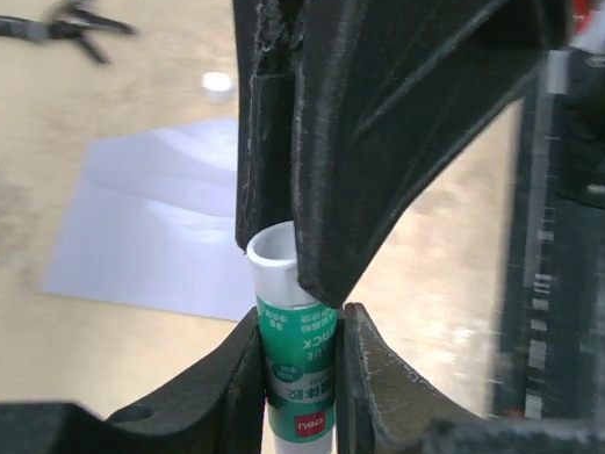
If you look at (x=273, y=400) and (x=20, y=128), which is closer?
(x=273, y=400)

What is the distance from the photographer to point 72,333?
374 mm

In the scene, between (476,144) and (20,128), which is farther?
(476,144)

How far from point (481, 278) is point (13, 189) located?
0.40 metres

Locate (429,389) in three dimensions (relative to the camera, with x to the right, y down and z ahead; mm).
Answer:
(23, 29, 88)

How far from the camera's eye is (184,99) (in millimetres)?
464

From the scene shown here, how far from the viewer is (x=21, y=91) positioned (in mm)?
444

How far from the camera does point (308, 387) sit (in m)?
0.12

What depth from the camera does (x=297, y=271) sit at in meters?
0.11

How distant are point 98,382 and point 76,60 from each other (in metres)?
0.28

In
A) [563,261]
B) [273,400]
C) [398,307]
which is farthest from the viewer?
[563,261]

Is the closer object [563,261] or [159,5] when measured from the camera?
[563,261]

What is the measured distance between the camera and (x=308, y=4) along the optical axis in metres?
0.09

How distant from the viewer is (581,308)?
432mm

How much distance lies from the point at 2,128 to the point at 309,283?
41.5cm

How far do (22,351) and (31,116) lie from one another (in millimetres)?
196

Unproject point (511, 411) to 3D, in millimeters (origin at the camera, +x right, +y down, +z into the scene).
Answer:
(172, 152, 396)

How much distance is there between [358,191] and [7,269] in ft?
1.20

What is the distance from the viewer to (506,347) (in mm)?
416

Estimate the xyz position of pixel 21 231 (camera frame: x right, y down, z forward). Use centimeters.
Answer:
(-21.5, 0.4, 39.8)

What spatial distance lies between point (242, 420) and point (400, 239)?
36.3 centimetres

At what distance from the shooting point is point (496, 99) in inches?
4.56

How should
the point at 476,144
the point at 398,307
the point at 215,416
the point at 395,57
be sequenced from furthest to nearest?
the point at 476,144, the point at 398,307, the point at 395,57, the point at 215,416
